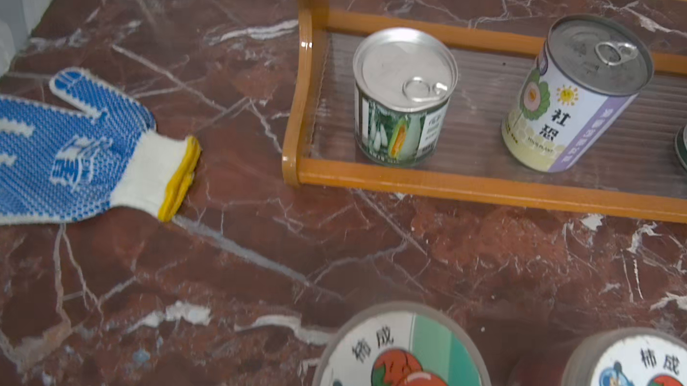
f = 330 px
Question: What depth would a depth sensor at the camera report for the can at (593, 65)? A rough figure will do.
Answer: roughly 223 mm

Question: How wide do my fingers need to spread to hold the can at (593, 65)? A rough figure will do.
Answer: roughly 69 mm

